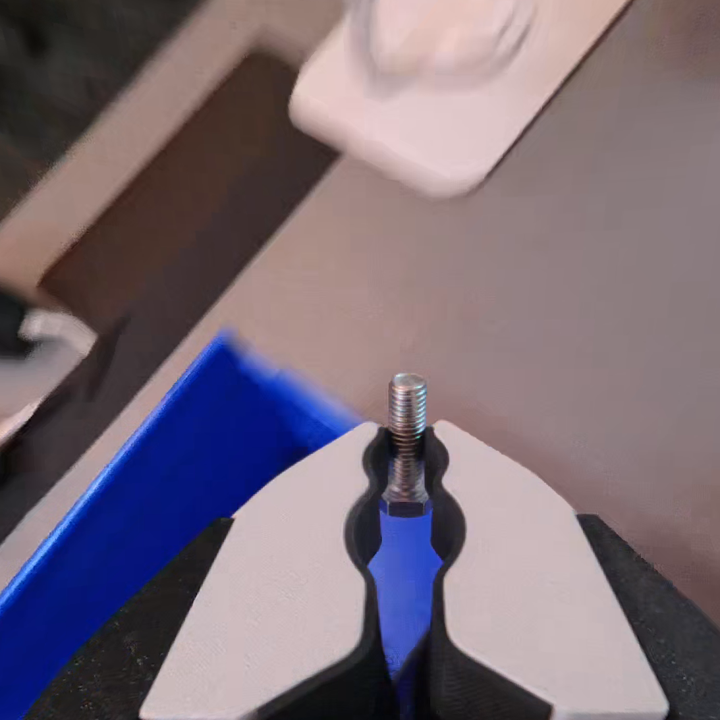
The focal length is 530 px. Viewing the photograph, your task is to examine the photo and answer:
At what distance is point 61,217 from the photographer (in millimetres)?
449

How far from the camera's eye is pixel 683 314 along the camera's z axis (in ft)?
0.983

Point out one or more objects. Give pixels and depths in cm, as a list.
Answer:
- blue bin (154, 510): 25.2 cm
- steel bolt (407, 414): 13.0 cm

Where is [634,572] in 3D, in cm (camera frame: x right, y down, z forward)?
(4.3, 3.3, 7.4)

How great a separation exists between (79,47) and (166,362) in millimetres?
1738

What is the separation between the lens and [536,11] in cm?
41.4

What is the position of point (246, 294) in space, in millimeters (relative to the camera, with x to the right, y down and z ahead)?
(-73, -38, 379)

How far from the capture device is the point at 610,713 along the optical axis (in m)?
0.054

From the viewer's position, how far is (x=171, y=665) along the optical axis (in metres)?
0.065

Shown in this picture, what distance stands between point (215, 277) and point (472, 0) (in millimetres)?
262

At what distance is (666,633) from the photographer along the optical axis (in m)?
0.063

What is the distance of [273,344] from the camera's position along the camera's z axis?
35.7cm

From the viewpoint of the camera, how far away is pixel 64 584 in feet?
0.751
